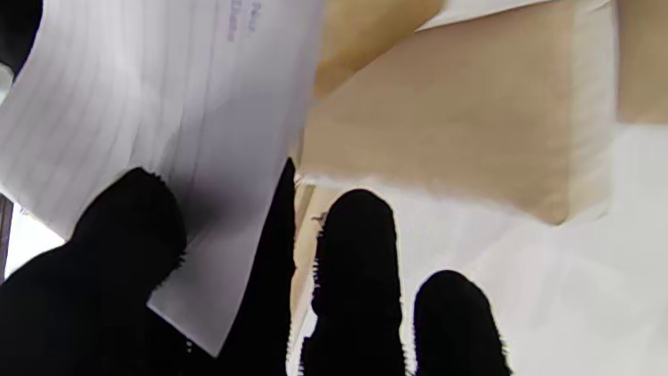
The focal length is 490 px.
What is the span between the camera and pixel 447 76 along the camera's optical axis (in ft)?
2.010

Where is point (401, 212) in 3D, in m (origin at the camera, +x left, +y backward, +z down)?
(-0.076, -0.611, 0.031)

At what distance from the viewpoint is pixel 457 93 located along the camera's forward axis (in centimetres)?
59.5

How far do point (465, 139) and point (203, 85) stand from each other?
0.485 m

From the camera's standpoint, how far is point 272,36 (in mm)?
112

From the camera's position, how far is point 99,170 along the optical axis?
0.397ft

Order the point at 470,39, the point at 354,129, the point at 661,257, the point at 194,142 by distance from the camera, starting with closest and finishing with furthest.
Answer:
the point at 194,142 < the point at 661,257 < the point at 470,39 < the point at 354,129

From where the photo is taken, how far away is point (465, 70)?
59.5 centimetres

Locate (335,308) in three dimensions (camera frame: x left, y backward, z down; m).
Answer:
(0.000, -0.119, 0.029)

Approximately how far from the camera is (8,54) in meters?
0.208

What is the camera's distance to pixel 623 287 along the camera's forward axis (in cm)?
44.7

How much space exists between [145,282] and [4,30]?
196 mm

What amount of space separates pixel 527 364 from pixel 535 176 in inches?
6.82

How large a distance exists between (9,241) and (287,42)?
3.594m

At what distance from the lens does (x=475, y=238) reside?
53.6 centimetres

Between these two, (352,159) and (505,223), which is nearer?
(505,223)

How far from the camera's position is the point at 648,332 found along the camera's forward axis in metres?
0.431

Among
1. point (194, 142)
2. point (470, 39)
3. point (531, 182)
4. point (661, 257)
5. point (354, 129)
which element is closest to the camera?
point (194, 142)

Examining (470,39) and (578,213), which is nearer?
(578,213)

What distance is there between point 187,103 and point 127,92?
0.77 inches

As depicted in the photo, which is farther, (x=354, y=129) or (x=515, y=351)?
(x=354, y=129)

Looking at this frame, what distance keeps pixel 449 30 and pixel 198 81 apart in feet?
1.839

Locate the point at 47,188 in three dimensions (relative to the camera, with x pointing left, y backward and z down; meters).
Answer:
(0.079, -0.122, 0.000)
